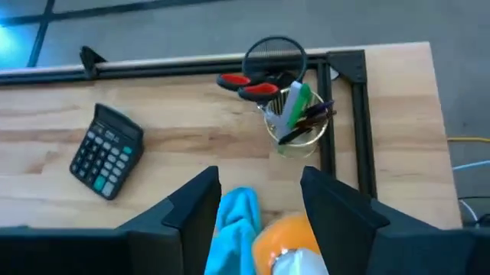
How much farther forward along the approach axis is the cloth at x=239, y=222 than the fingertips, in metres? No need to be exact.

0.18 metres from the fingertips.

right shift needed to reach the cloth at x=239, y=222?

nope

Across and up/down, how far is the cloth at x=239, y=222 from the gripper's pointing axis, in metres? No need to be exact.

You'd move 0.02 metres left and 0.18 metres down.

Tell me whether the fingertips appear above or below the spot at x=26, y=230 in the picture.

The fingertips appear above the spot at x=26, y=230 in the picture.

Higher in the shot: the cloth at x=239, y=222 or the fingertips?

In the shot, the fingertips appear higher than the cloth at x=239, y=222.

